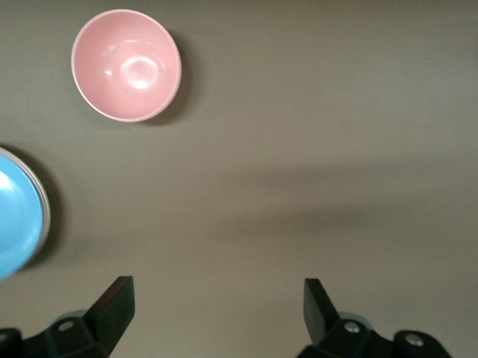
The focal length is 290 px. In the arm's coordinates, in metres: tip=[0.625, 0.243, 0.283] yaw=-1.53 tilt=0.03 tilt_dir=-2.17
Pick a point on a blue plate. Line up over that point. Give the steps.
Blue plate: pixel (24, 201)
Spot straight below the gripper: (227, 194)
Gap right in the image ≈ -0.301 m
Gap up in the image ≈ -0.005 m
Image right, in the arm's axes = (cos(yaw), sin(yaw)) = (cos(-1.53), sin(-1.53)) = (0.041, -0.999)
Image up, in the arm's axes = (-sin(yaw), cos(yaw)) = (0.999, 0.041)
Move = gap right × image right + gap up × image up = -0.301 × (0.041, -0.999) + (-0.005) × (0.999, 0.041) = (-0.017, 0.300) m
Target = tip + move = (0.625, 0.243) + (-0.017, 0.300) = (0.608, 0.543) m
Distance to move = √((-0.017)² + 0.300²) = 0.300 m
Lined up to begin with (within 0.02 m)? 0.300 ≥ 0.02, so no
